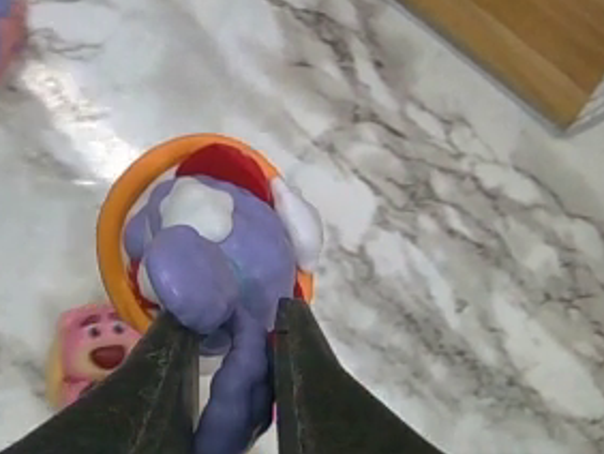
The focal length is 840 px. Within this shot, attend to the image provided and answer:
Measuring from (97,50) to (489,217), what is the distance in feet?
0.64

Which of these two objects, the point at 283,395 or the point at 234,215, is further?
the point at 234,215

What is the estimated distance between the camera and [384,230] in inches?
15.20

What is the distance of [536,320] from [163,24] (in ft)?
0.72

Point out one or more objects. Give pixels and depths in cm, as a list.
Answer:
- plastic toy (208, 249): 14.8 cm

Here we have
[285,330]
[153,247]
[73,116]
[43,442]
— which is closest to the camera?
[43,442]

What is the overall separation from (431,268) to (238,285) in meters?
0.24

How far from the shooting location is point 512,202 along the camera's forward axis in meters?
0.40

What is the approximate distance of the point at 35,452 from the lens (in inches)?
3.17

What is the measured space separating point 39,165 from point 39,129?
1.6 centimetres

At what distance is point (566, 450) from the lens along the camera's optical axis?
39.1 cm

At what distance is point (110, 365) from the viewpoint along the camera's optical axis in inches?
12.54

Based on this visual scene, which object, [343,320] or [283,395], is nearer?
[283,395]

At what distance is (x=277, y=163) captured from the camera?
37.9 cm

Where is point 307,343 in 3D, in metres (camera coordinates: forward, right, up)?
(0.117, 0.001, -0.016)

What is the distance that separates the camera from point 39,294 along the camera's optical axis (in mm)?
352

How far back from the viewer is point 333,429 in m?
0.09

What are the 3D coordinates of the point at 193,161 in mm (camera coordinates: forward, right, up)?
(180, -23, 14)
